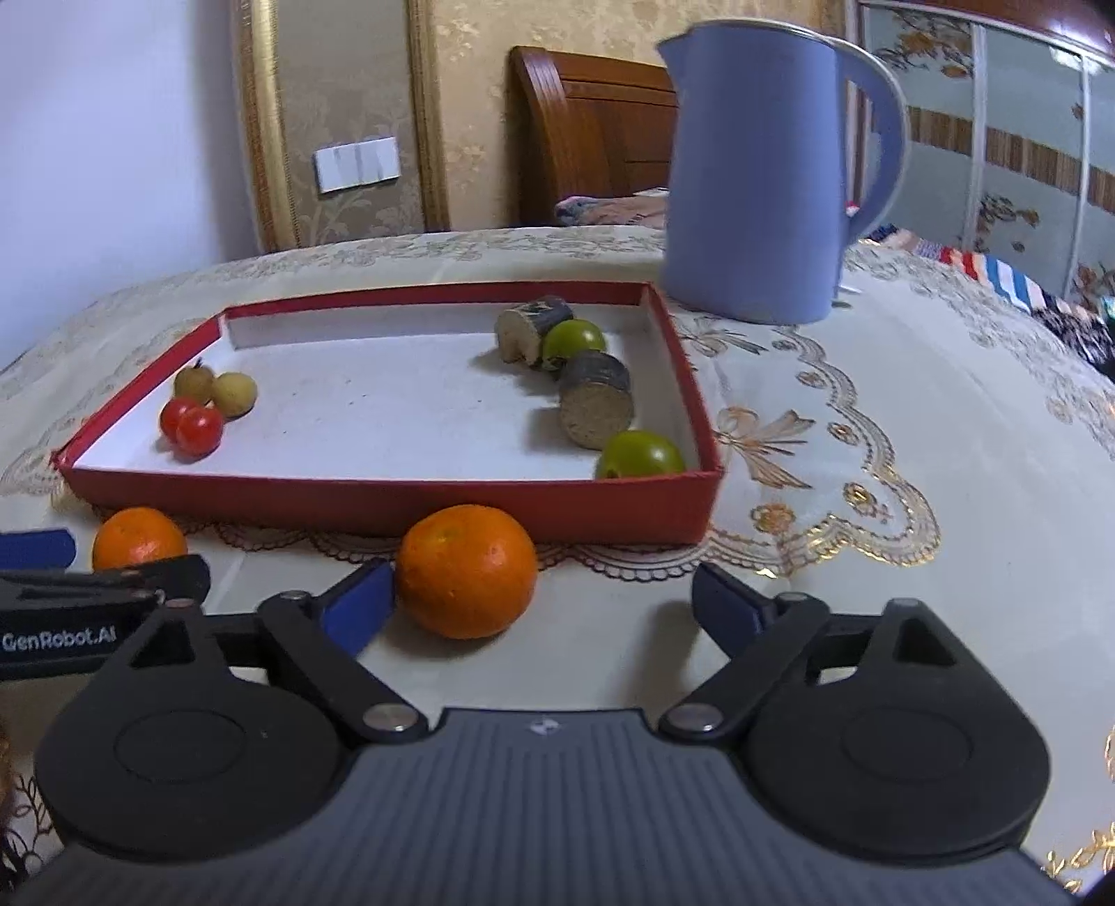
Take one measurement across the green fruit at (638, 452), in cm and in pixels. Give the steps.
Real size: about 2.7 cm
Edge pixels: (601, 455), (678, 450)
Apparent size = sqrt((678 - 601)^2 + (455 - 450)^2) = 77 px
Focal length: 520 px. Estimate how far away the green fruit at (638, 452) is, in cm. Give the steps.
Depth = focal length * real size / apparent size = 520 * 2.7 / 77 = 18.2 cm
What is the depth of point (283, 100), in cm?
72.3
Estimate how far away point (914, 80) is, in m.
1.998
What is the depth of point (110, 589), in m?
0.108
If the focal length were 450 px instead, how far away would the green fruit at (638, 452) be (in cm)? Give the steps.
Depth = focal length * real size / apparent size = 450 * 2.7 / 77 = 15.8 cm
